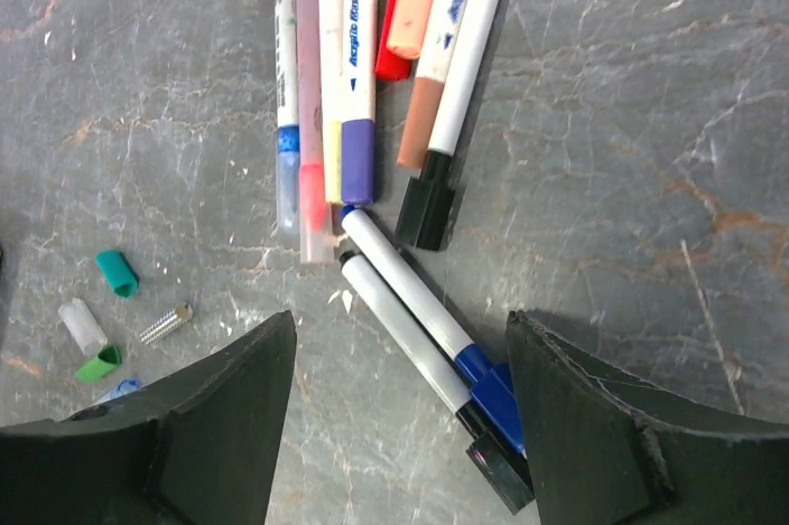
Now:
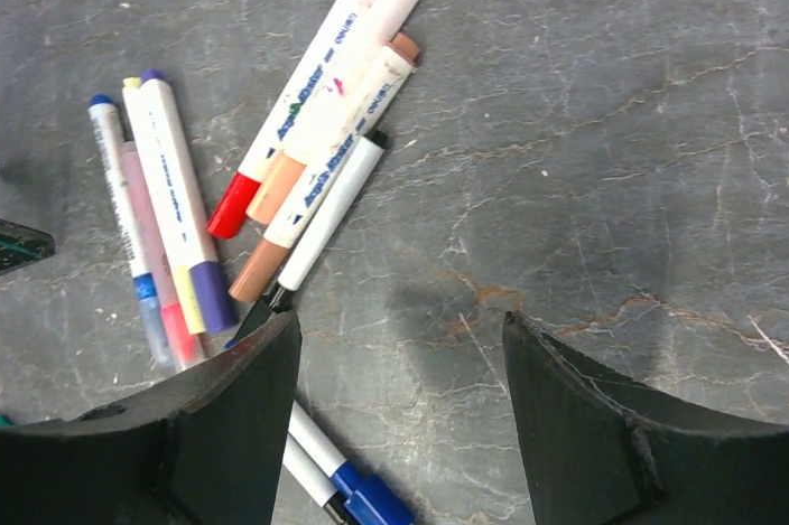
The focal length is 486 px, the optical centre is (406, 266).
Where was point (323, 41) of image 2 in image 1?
out of view
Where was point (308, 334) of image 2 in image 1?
[463, 229]
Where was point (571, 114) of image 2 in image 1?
out of view
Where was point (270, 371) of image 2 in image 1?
on the gripper
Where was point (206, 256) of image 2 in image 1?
[369, 112]
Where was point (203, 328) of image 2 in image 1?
[339, 198]
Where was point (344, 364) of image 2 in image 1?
[500, 274]
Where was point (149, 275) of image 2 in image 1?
[296, 128]
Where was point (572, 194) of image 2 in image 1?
out of view
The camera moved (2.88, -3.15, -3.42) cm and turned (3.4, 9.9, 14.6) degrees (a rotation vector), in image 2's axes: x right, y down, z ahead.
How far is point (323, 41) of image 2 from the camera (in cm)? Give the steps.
Same point in image 1: out of view, so can't triangulate
Depth: about 18.0 cm
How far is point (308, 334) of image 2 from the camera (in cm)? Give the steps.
Same point in image 1: (463, 229)
Lens distortion: small
Without the rotation = (463, 229) rotated by (-3.4, -9.9, -14.6) degrees = (372, 255)
Shift in y = 255 - 334 = -79 px
Pixels from centre = 255 - 266 = -11 px
Depth = (focal length * move down - pixels from centre * move ahead) / shift = (486 * (-3.15) - (-11) * (-3.42)) / (-79) = (-1530.9 - 37.62) / (-79) = -1568.52 / (-79) = 19.9 cm
